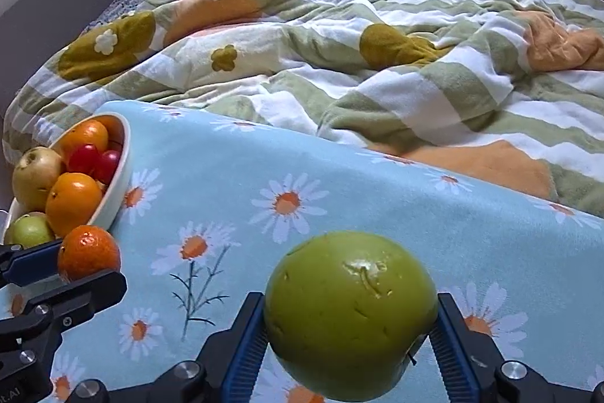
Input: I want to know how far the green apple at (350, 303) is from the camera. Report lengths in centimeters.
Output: The green apple at (350, 303) sits about 9.0 cm away.
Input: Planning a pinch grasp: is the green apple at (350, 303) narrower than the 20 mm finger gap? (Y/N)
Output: N
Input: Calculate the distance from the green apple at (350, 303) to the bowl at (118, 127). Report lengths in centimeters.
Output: It comes to 32.8 cm.
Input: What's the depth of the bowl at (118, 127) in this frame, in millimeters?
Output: It's roughly 294 mm from the lens.
